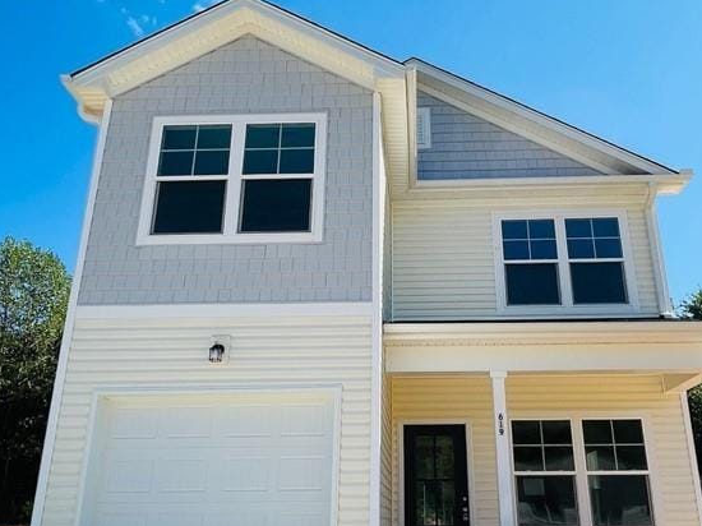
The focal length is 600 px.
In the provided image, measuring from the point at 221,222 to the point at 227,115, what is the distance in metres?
1.56

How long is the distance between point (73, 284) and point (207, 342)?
5.85 feet

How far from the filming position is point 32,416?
893 inches

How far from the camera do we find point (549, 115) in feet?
34.0

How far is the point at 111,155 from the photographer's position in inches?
319

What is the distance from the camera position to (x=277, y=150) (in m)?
7.96

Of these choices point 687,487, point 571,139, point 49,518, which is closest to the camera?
point 49,518

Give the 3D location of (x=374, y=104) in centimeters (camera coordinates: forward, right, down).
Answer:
(801, 34, -211)

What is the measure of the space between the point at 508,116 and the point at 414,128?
8.62 ft

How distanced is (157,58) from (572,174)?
6.81 meters

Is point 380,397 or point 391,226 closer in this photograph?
point 380,397

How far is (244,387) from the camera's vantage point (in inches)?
269

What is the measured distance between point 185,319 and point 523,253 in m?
5.52

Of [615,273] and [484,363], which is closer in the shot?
[484,363]

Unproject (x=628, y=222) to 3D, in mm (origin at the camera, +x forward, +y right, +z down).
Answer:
(9675, 4684, -683)

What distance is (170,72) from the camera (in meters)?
8.58

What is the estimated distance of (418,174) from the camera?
34.7 feet

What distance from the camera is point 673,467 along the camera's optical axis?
8.49m

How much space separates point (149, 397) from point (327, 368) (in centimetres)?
205

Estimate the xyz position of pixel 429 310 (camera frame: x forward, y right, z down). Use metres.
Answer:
(9.56, 1.30, 0.77)

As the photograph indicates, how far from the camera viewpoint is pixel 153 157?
8.07m

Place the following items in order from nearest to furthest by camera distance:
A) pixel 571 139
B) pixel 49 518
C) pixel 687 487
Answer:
pixel 49 518 → pixel 687 487 → pixel 571 139

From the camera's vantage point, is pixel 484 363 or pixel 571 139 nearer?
pixel 484 363
